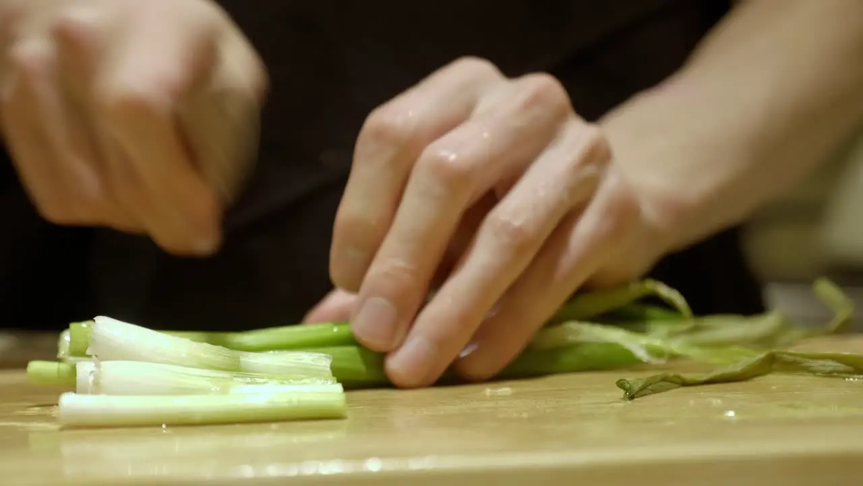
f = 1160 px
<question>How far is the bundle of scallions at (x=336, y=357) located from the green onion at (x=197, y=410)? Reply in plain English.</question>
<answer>The estimated distance from the green onion at (x=197, y=410) to the bundle of scallions at (x=336, y=357) is 2.6 in.</answer>
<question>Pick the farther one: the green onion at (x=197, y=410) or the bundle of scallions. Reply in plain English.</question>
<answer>Of the green onion at (x=197, y=410) and the bundle of scallions, the more distant from the viewpoint is the bundle of scallions.</answer>
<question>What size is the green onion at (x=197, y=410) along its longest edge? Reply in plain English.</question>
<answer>The estimated length of the green onion at (x=197, y=410) is 3.2 in.</answer>
